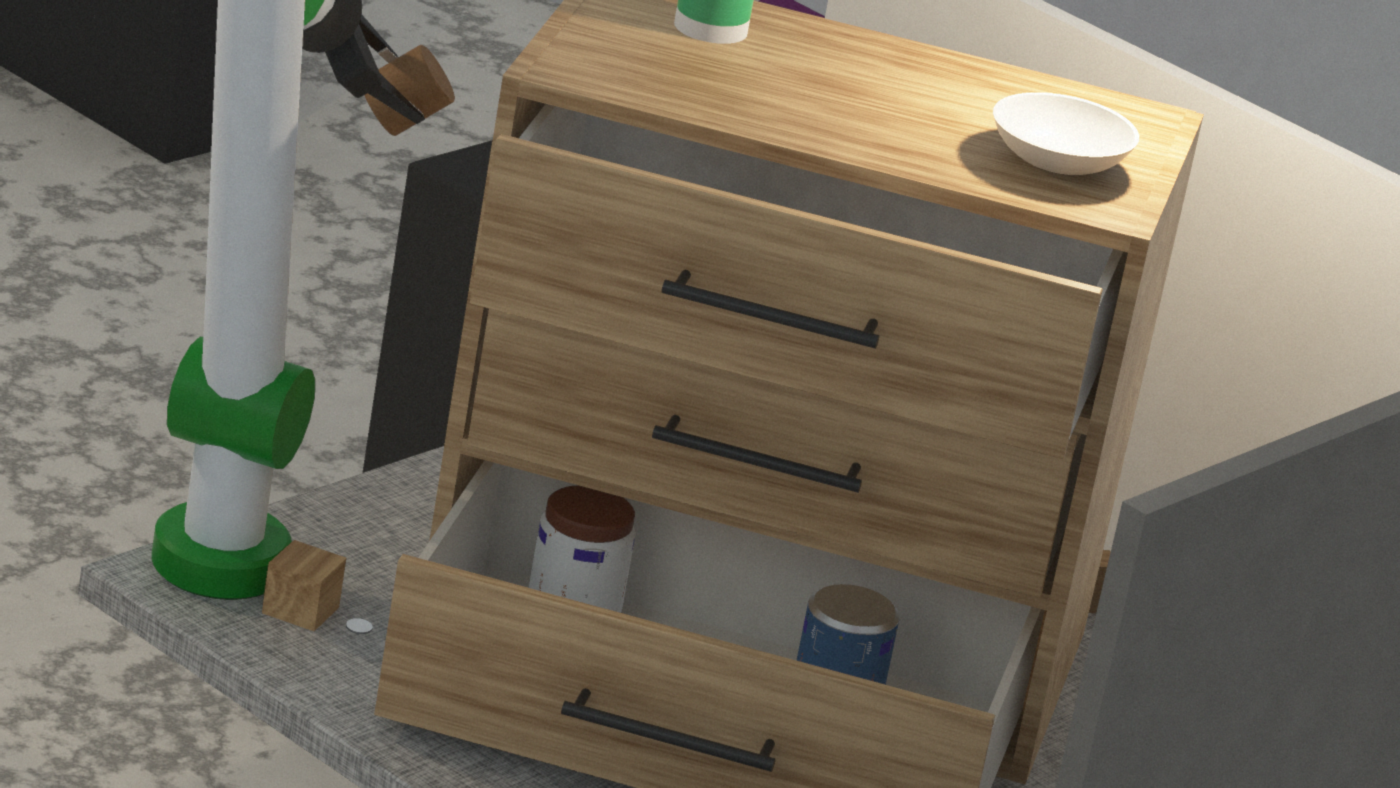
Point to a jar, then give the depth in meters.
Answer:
(584, 547), 3.841 meters

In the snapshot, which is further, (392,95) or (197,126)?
(197,126)

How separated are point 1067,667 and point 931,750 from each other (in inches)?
14.79

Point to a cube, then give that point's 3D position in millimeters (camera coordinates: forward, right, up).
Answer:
(304, 585), at (3857, -320, -155)

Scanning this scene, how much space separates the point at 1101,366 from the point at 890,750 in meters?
0.369

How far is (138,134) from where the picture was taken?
256.99 inches

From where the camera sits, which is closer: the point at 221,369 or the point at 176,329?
the point at 221,369

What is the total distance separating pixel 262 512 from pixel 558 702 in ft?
1.150

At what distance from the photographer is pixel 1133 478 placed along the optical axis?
166.56 inches

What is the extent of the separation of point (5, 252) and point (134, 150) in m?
0.393

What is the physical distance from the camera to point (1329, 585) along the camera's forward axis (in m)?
3.329

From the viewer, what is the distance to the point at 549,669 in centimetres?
368.4

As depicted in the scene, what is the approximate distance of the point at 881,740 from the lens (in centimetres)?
363.7

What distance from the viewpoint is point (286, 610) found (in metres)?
3.872

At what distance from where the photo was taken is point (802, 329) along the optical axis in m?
3.593

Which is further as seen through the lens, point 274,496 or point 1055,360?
point 274,496

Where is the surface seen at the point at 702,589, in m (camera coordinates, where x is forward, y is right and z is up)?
(3.938, 0.002, -0.161)

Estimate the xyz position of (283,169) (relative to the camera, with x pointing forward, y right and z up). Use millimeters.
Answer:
(3702, -323, 174)

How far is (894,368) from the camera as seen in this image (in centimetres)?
362.5
